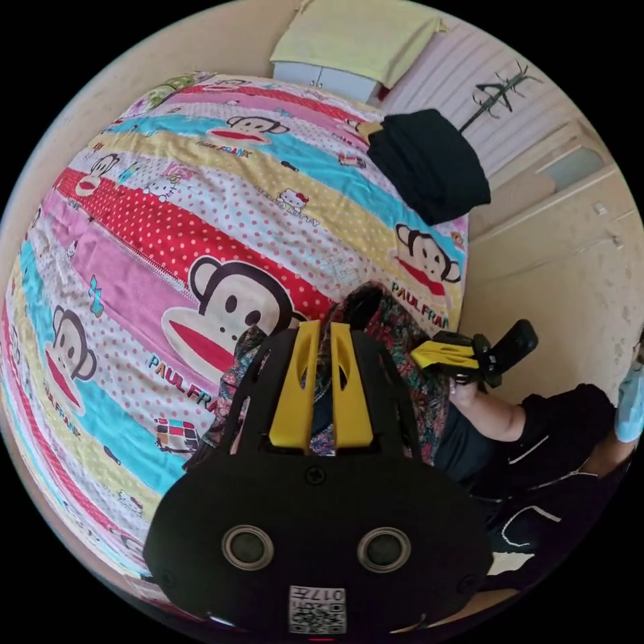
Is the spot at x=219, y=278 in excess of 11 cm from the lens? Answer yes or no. yes
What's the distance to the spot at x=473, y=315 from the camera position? 115 cm
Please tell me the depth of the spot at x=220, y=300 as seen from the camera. 27 cm
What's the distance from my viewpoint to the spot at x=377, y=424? 7 cm
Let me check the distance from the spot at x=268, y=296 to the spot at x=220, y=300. 8 cm
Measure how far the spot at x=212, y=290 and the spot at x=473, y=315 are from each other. 155 cm
